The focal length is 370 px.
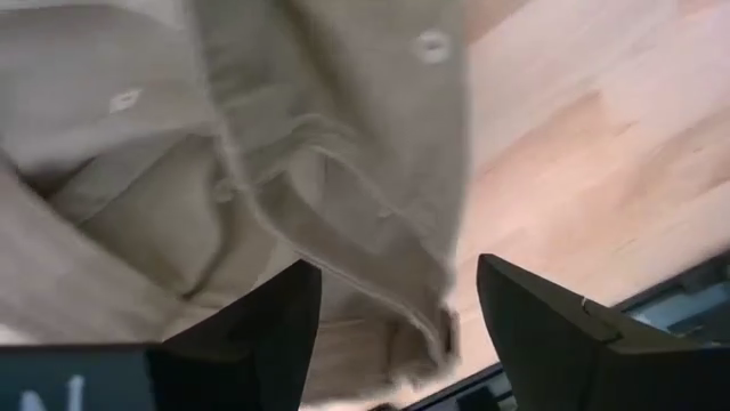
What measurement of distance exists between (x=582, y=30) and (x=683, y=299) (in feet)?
0.58

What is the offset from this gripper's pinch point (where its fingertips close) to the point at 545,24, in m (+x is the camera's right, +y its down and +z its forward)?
(0.055, -0.087, 0.025)

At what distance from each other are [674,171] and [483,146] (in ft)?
0.35

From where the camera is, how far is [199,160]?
128 mm

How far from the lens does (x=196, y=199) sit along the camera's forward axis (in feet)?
0.44

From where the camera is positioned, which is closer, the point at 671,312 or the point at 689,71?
the point at 689,71

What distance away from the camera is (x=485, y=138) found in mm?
159

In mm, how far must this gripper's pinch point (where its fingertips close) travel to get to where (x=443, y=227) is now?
19

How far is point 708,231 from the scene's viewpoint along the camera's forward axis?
0.705ft

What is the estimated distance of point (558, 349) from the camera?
69 mm

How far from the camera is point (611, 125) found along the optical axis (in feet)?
0.54

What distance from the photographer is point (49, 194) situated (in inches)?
4.97

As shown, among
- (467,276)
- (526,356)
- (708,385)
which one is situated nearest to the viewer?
(708,385)

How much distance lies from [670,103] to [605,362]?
0.16 meters

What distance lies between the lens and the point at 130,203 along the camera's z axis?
13.2 centimetres

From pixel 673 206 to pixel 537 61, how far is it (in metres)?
0.13

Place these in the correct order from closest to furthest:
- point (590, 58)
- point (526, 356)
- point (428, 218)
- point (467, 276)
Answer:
point (526, 356)
point (428, 218)
point (590, 58)
point (467, 276)

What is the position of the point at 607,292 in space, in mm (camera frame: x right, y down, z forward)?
(155, 54, 237)

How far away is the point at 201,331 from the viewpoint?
6.3cm

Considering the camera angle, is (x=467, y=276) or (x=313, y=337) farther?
(x=467, y=276)

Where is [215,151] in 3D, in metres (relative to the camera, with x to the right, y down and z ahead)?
(-0.053, -0.020, 0.128)

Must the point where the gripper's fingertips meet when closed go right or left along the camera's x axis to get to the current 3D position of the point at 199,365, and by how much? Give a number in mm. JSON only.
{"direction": "left", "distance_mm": 30}

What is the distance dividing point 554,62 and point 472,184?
0.06 metres

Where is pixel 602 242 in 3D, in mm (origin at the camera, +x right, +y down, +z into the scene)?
(134, 19, 208)

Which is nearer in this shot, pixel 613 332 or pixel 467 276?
pixel 613 332

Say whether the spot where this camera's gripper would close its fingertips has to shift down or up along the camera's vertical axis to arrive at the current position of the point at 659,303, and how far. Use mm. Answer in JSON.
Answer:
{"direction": "down", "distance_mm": 38}

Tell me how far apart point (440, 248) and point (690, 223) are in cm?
18.9
